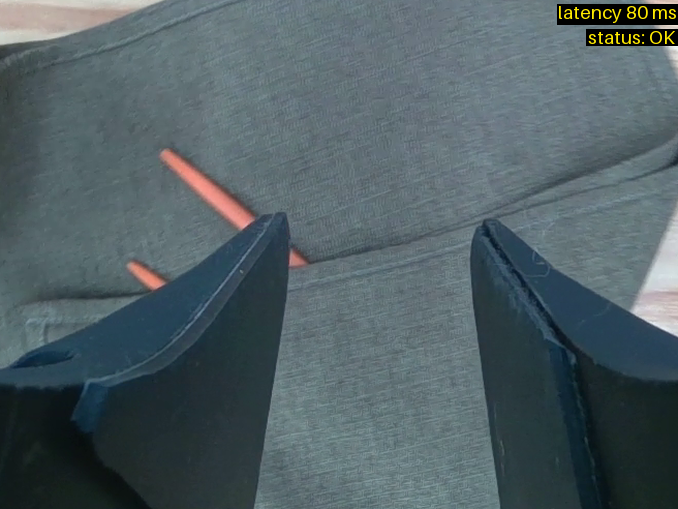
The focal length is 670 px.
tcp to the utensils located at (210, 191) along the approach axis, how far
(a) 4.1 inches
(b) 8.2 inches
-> a
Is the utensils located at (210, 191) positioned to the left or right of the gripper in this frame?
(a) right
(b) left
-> b
